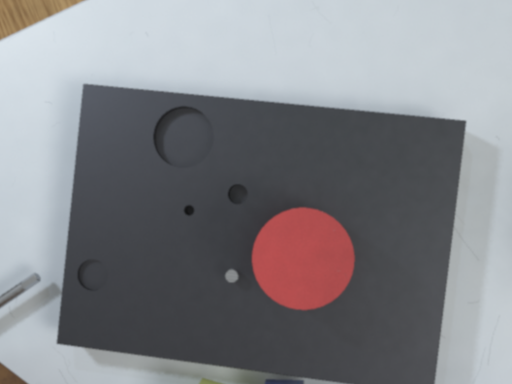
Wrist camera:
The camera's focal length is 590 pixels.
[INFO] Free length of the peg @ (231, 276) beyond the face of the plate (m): 0.008
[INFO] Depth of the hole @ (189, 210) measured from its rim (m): 0.011
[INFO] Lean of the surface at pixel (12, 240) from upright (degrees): 90
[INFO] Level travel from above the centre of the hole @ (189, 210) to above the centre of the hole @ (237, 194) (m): 0.029
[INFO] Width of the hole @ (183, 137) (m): 0.034
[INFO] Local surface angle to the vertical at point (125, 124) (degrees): 90
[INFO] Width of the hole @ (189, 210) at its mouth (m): 0.006
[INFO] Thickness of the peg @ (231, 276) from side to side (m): 0.007
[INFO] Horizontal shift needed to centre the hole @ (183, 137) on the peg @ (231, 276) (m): 0.082
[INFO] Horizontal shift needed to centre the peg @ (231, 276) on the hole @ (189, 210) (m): 0.044
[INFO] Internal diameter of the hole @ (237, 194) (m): 0.011
